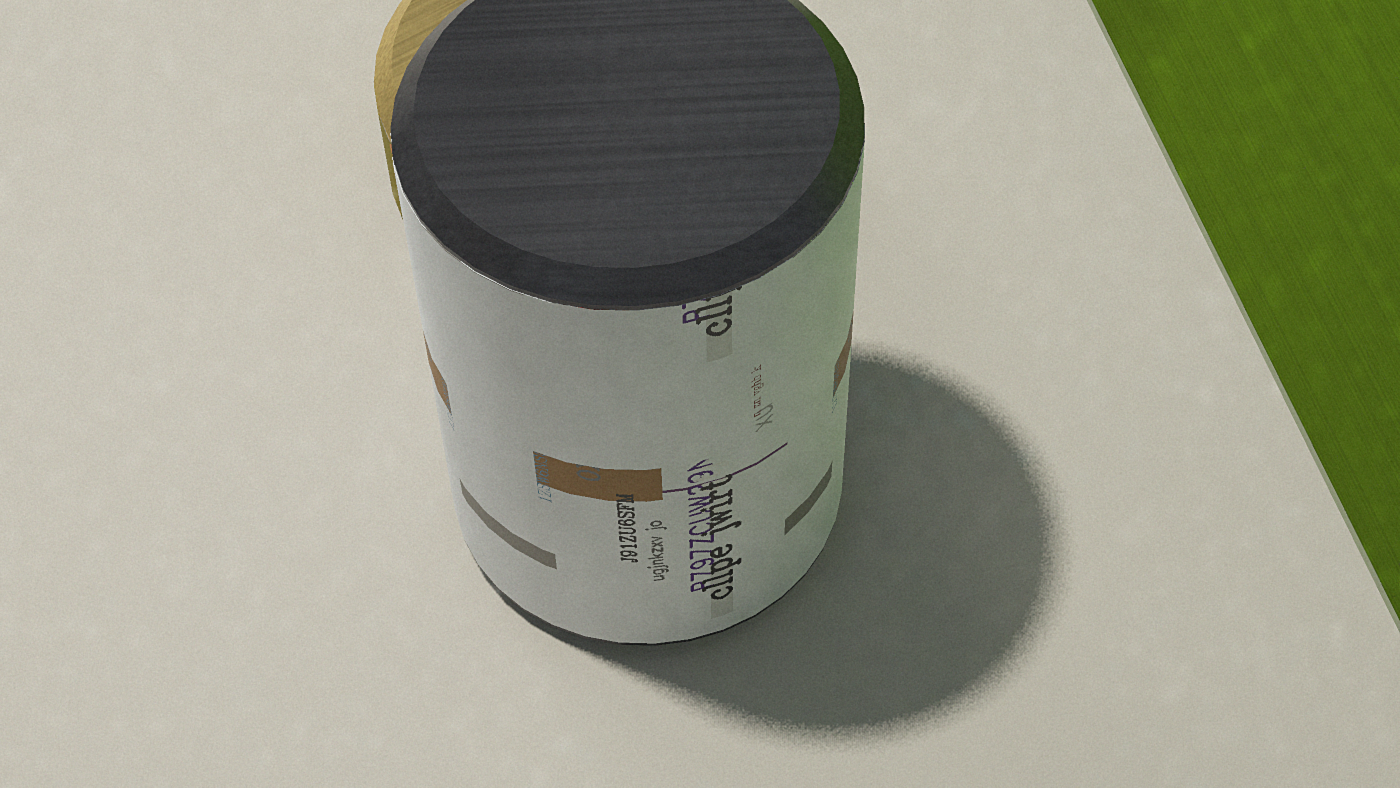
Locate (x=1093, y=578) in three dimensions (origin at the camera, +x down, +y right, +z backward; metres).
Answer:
(0.034, 0.073, -0.449)

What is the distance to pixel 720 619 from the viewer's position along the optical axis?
0.43 metres

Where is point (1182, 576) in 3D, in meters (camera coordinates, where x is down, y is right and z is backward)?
(0.034, 0.090, -0.449)

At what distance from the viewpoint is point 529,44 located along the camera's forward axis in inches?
14.90

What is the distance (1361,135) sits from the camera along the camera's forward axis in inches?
47.33

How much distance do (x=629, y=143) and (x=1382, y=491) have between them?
0.98 m

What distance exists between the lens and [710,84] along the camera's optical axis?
37.3cm

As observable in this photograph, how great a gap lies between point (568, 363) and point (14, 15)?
22.9 cm

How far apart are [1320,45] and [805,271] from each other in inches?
36.41

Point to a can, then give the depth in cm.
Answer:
(636,298), 35.3 cm

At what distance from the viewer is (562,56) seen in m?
0.38

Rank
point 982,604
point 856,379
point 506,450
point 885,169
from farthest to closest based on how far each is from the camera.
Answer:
1. point 885,169
2. point 856,379
3. point 982,604
4. point 506,450

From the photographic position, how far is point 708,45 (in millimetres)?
378

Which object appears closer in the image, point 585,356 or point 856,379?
point 585,356

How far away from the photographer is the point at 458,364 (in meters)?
0.39

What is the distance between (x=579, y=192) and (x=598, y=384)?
0.099 feet

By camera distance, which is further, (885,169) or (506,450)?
(885,169)

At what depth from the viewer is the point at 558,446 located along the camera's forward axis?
0.39 m
